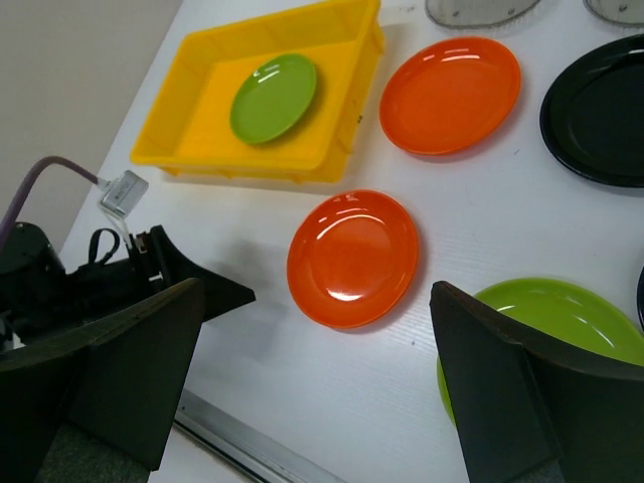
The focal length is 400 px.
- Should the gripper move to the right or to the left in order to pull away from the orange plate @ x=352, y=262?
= left
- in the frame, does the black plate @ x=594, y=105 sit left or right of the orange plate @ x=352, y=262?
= right
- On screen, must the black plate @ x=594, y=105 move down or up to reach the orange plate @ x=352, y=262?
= down
